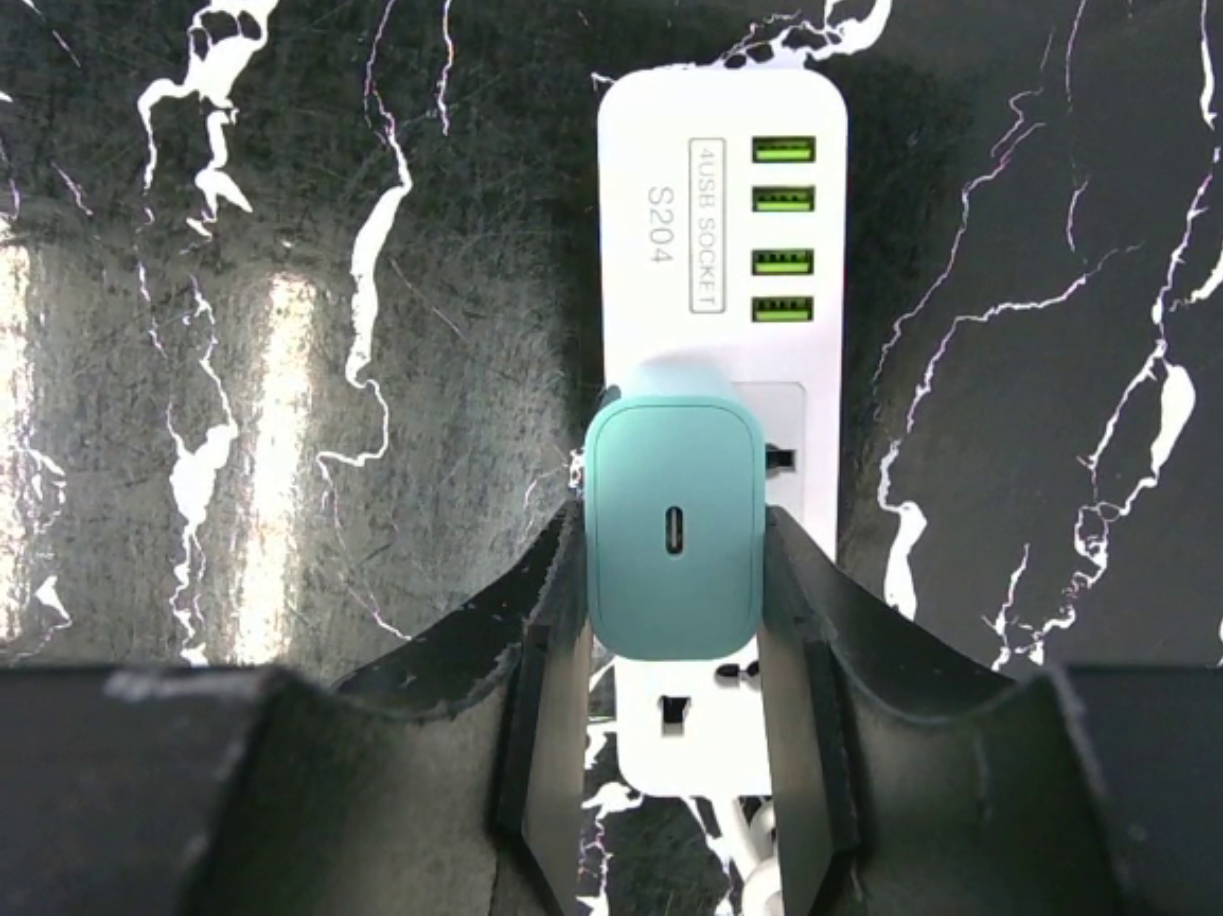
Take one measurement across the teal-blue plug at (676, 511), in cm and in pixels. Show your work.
True size ≈ 2.7 cm
Edge pixels: (586, 511), (764, 511)
Size in pixels = 764 - 586 = 178 px
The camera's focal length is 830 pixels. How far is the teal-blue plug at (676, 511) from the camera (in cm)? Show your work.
Depth = focal length · true size / size in pixels = 830 · 2.7 / 178 = 12.6 cm
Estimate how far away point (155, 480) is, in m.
0.204
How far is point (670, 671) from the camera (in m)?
0.185
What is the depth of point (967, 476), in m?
0.208
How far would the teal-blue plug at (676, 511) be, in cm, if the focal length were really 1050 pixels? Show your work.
Depth = focal length · true size / size in pixels = 1050 · 2.7 / 178 = 15.9 cm
